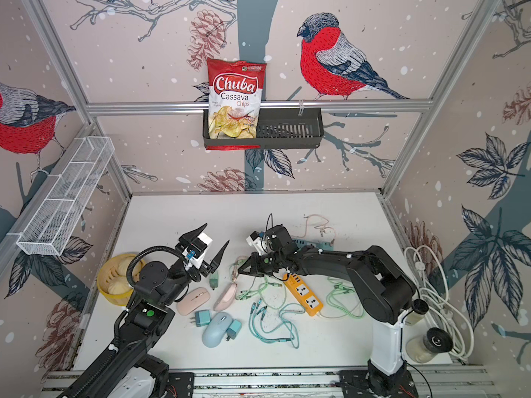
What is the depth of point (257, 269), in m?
0.824
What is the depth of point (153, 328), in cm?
54.4
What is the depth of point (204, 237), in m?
0.586
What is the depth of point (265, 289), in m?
0.936
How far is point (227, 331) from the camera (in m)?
0.822
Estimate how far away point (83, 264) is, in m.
0.957
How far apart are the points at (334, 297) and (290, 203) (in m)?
0.479
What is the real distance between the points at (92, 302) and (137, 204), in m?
0.450
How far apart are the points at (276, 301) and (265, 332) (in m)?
0.108
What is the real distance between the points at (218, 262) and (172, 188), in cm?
73.2
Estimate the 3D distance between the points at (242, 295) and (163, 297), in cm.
40.1
